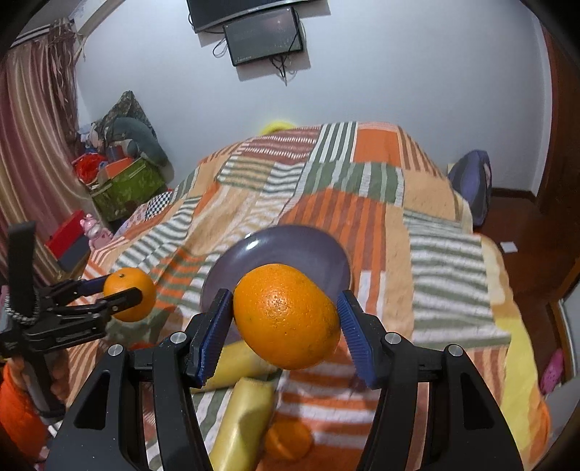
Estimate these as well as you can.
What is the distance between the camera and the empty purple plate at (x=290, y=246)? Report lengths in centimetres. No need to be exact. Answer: Around 31 centimetres.
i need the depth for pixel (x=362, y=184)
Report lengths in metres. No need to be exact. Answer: Maybe 0.39 metres.
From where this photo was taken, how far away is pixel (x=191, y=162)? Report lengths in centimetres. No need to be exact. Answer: 148 centimetres or so.
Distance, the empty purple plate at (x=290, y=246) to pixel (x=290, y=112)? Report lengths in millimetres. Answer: My estimate is 1131 millimetres.
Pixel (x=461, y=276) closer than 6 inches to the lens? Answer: no
